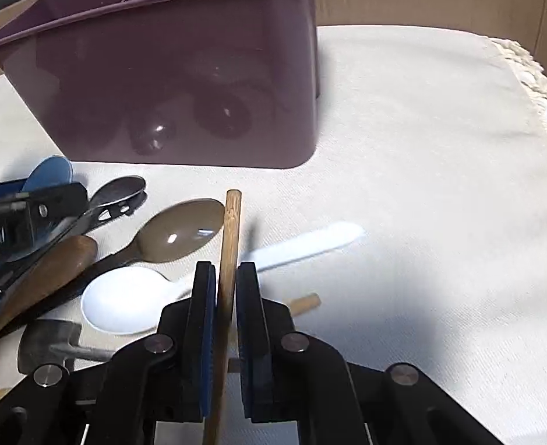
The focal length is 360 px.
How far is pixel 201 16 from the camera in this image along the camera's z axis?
119 mm

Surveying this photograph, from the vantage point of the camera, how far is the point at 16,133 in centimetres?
25.5

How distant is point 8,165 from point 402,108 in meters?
0.298

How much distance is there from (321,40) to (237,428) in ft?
0.881

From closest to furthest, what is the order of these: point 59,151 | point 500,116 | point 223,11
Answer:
point 223,11
point 500,116
point 59,151

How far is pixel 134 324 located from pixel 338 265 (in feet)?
0.315

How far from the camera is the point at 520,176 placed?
16.5 centimetres

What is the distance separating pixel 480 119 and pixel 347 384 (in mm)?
194

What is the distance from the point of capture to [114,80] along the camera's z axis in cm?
15.3

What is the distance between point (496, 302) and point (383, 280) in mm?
55

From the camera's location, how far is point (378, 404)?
70 millimetres

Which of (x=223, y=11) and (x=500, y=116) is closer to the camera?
(x=223, y=11)

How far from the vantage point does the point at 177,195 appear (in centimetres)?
19.4

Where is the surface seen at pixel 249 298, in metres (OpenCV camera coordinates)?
(-0.006, 0.022, 0.101)

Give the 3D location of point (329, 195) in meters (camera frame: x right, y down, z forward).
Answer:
(0.028, -0.013, 0.180)

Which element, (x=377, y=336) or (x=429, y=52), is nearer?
(x=377, y=336)

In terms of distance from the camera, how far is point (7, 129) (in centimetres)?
26.2

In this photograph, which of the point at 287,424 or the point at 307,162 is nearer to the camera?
the point at 287,424

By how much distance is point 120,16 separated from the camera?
4.74 inches

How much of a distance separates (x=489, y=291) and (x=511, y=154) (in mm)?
88

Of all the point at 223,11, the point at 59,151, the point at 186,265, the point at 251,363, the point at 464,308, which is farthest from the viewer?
the point at 59,151

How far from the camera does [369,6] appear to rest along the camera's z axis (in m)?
0.254

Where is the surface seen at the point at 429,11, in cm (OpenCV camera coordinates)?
(14.0, -17.1, 24.7)
